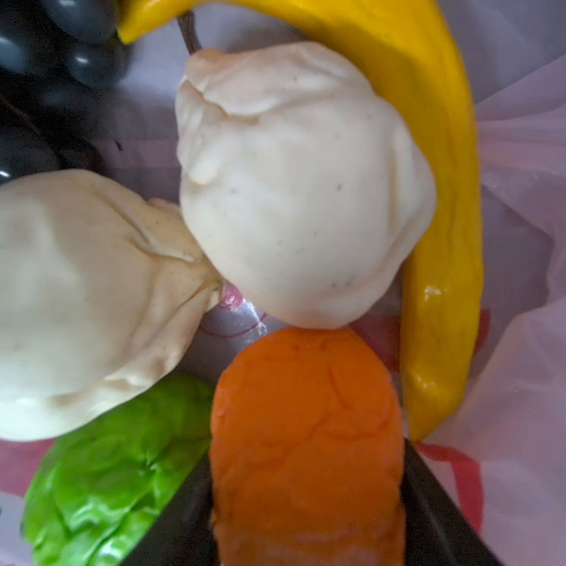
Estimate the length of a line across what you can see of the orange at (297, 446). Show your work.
Actual span ≈ 4.5 cm
Edges: (211, 446), (403, 446)
Span in the image = 403 − 211 = 192 px
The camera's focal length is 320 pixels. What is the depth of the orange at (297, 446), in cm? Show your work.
Distance from the camera = focal length × actual span / span in the image = 320 × 4.5 / 192 = 7.5 cm
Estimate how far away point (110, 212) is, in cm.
8.7
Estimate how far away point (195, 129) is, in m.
0.073
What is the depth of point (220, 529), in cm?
6.9
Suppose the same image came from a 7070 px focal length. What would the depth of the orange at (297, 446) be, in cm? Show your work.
Distance from the camera = focal length × actual span / span in the image = 7070 × 4.5 / 192 = 165.7 cm
